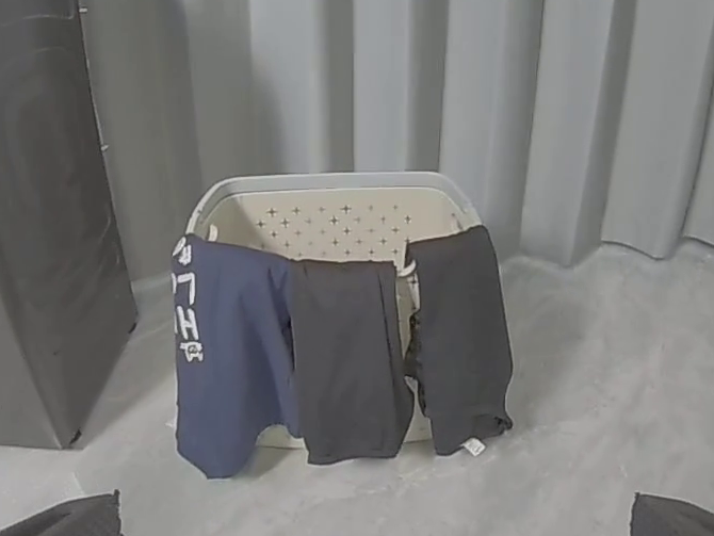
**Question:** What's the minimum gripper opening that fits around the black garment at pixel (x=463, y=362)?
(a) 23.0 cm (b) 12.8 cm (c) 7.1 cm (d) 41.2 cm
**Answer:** b

